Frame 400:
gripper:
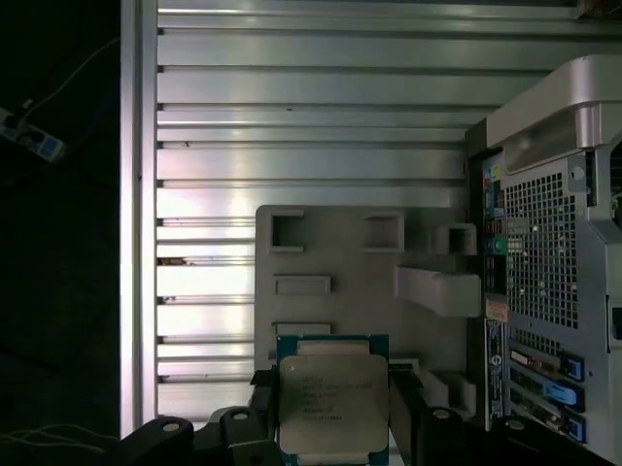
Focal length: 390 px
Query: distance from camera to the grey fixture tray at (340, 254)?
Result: 0.390 m
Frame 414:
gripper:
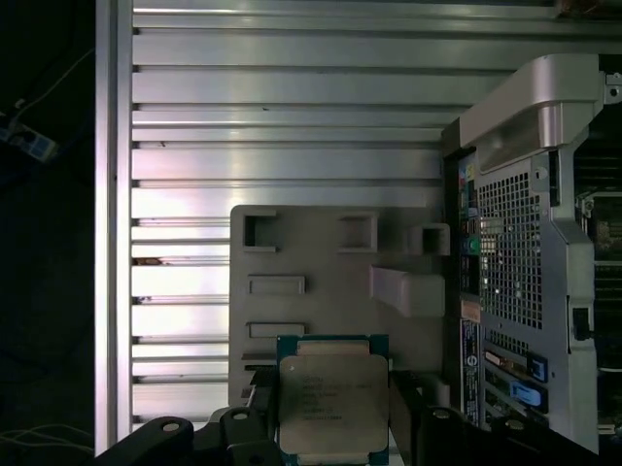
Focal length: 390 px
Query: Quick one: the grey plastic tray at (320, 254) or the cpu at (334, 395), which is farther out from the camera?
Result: the grey plastic tray
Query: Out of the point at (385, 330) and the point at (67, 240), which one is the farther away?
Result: the point at (67, 240)
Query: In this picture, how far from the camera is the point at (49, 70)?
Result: 1.189 m
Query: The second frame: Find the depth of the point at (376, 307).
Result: 0.390 m
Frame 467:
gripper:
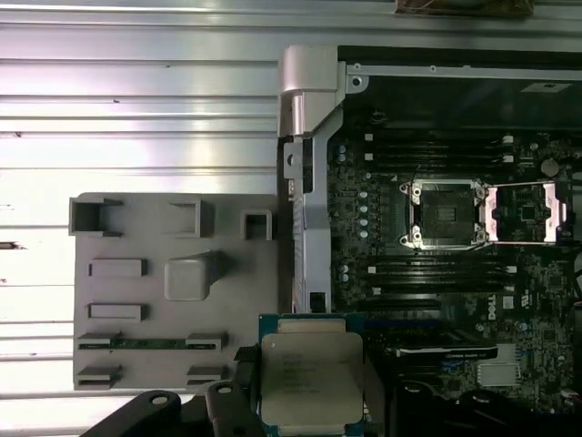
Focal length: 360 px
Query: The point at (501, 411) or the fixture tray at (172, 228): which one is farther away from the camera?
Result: the fixture tray at (172, 228)
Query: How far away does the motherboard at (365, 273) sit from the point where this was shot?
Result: 0.378 m
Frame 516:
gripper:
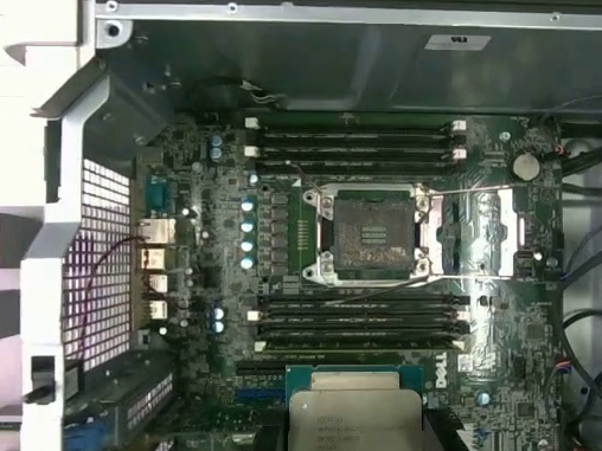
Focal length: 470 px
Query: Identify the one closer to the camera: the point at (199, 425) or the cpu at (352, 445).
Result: the cpu at (352, 445)
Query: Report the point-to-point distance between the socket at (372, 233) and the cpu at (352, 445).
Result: 0.214 m
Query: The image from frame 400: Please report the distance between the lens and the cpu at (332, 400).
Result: 0.143 m
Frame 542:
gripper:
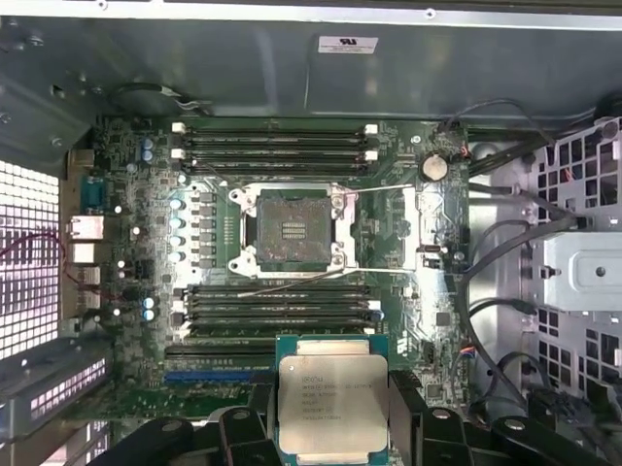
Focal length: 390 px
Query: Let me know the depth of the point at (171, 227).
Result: 0.306 m
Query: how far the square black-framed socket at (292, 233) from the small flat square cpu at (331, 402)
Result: 0.177 m
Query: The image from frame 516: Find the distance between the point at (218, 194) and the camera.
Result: 0.349 m
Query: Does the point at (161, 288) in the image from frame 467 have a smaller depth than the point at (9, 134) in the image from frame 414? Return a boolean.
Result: true
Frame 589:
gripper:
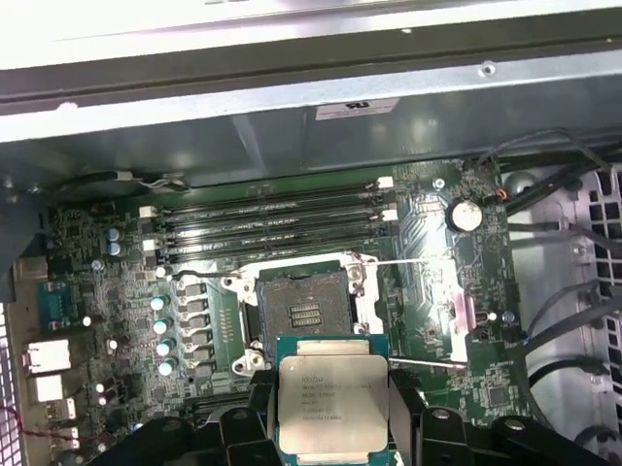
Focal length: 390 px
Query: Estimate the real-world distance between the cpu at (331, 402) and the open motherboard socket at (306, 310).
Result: 0.107 m
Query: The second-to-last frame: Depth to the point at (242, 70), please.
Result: 0.230 m
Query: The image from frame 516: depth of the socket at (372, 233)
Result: 0.342 m
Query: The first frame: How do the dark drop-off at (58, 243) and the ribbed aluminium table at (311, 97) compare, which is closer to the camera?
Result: the ribbed aluminium table
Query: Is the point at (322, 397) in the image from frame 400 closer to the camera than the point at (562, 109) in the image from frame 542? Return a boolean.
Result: true
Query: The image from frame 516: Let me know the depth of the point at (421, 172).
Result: 0.344 m
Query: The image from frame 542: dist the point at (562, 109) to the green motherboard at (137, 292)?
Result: 0.362 m
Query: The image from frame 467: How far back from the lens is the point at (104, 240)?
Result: 0.381 m
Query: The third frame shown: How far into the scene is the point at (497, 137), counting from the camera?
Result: 0.385 m
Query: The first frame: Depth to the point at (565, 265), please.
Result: 0.269 m
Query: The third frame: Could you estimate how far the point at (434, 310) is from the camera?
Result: 0.382 m
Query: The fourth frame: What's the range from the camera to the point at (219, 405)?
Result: 0.336 m
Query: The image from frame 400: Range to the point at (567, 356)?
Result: 0.265 m
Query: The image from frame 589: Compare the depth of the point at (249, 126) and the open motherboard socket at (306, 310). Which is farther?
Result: the open motherboard socket at (306, 310)
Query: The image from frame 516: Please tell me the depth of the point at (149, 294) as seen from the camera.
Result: 0.329 m
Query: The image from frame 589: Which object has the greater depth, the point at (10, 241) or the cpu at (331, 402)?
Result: the point at (10, 241)
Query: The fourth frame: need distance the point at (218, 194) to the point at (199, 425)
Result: 0.159 m
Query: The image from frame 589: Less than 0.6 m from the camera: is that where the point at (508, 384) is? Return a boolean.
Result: true
